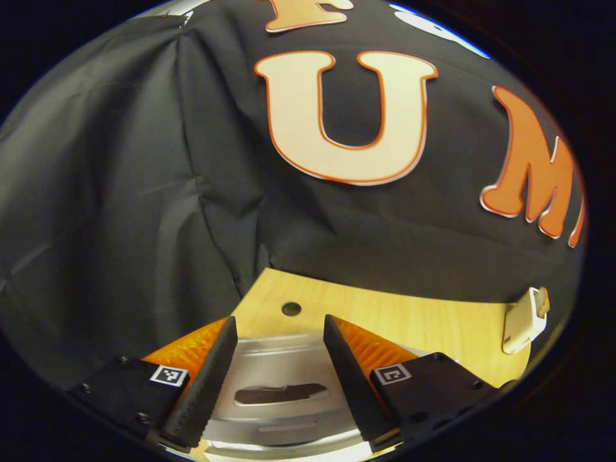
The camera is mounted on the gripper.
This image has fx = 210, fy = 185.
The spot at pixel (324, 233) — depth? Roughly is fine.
49 centimeters
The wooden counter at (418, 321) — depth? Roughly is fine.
48 centimeters
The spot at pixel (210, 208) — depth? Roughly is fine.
54 centimeters
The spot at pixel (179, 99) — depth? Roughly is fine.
38 centimeters
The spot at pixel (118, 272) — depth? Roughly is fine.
35 centimeters
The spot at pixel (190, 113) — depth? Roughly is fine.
41 centimeters
